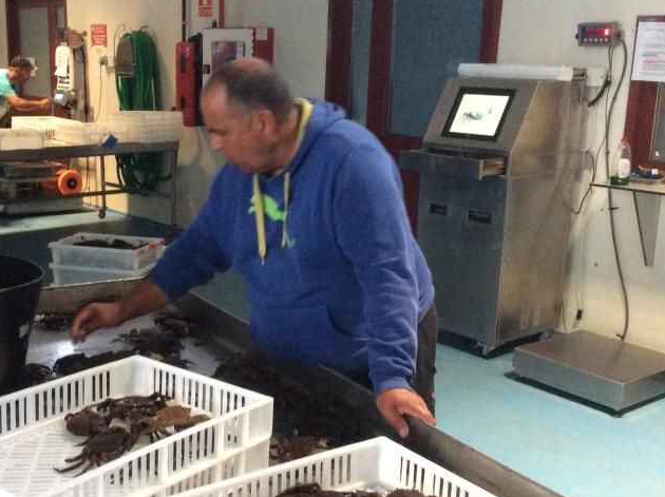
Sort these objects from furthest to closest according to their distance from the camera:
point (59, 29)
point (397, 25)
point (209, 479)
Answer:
1. point (59, 29)
2. point (397, 25)
3. point (209, 479)

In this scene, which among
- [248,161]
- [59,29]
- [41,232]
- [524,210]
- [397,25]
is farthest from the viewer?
[59,29]

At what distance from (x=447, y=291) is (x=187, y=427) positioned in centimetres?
342

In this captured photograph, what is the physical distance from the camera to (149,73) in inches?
290

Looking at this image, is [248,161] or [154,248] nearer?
[248,161]

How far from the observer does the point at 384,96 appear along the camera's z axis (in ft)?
18.5

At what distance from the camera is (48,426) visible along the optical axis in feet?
4.82

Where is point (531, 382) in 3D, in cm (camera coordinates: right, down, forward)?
(96, 65, 425)

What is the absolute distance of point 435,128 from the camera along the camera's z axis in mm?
4720

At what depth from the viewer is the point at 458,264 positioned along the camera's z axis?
15.3 feet

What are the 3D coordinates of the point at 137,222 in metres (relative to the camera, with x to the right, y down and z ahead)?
(-1.77, -0.24, 7.72)

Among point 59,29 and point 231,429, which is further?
point 59,29

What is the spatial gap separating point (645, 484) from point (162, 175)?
531 cm

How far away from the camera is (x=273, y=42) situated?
6.31 m

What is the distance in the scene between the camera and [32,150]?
20.1 feet

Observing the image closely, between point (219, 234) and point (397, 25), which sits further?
point (397, 25)

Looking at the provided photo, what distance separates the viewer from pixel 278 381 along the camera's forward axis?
6.02 feet

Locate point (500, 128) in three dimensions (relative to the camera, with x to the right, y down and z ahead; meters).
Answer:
(0.84, -0.61, 4.41)

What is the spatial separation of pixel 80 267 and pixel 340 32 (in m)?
2.46

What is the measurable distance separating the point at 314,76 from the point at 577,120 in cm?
210

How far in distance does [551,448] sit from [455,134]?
5.94 feet

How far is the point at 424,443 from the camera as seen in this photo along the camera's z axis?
1528 mm

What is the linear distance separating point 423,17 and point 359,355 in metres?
3.83
